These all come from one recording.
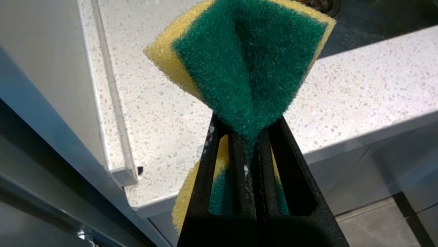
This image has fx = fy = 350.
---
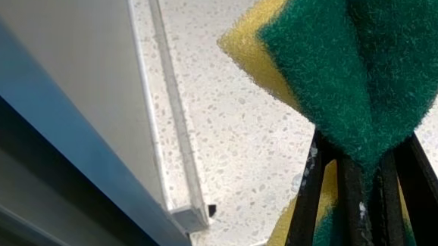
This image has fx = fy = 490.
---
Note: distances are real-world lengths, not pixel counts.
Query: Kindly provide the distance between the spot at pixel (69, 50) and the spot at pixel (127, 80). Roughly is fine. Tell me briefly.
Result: Close to 3 inches.
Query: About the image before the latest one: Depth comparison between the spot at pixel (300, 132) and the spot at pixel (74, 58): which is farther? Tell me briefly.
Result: My answer is the spot at pixel (300, 132).
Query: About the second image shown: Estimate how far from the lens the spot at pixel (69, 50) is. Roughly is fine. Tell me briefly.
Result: Maybe 8 inches.
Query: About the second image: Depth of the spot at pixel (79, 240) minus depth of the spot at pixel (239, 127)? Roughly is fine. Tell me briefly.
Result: Something like -4 inches.
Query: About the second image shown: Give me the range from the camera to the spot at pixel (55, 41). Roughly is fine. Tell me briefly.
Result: The depth is 8 inches.
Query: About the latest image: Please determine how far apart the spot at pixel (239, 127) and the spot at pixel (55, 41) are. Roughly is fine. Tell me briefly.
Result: Close to 7 inches.
